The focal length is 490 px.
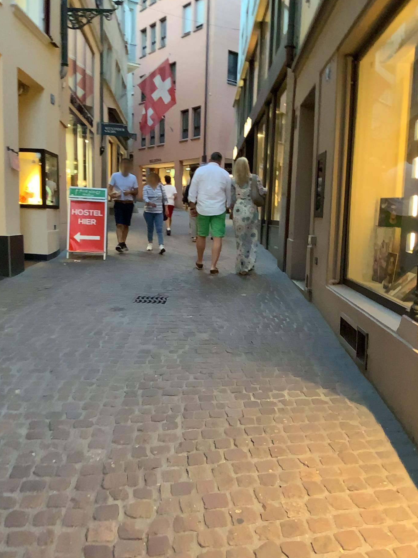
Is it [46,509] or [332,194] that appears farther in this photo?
[332,194]

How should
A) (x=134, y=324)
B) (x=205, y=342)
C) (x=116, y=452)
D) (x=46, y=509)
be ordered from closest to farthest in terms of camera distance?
(x=46, y=509)
(x=116, y=452)
(x=205, y=342)
(x=134, y=324)

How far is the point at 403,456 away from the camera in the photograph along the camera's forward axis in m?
2.33

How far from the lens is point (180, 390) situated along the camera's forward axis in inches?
121

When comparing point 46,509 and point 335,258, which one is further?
point 335,258

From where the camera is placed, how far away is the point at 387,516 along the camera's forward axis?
1.93 metres

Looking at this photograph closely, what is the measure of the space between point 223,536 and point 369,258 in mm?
3207

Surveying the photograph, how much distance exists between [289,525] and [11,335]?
2845 mm

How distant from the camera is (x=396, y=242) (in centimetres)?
403

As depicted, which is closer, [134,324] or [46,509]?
[46,509]

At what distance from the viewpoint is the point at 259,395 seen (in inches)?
119

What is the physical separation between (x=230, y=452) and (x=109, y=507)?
0.65m

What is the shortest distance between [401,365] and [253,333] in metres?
1.77

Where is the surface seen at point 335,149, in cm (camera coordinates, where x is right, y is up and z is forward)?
(118, 121, 454)

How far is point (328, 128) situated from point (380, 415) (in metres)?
2.96

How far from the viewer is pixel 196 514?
1941 millimetres

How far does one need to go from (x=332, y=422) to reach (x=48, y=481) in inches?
58.3

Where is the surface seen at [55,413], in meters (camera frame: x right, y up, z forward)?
(-0.86, -0.75, 2.73)

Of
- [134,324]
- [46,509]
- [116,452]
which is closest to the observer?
[46,509]

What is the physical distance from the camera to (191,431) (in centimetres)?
257

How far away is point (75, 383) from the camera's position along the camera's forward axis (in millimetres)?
3132

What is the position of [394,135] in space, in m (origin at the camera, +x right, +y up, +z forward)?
(1.68, 1.30, 4.41)

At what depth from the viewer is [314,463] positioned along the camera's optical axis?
2276 millimetres
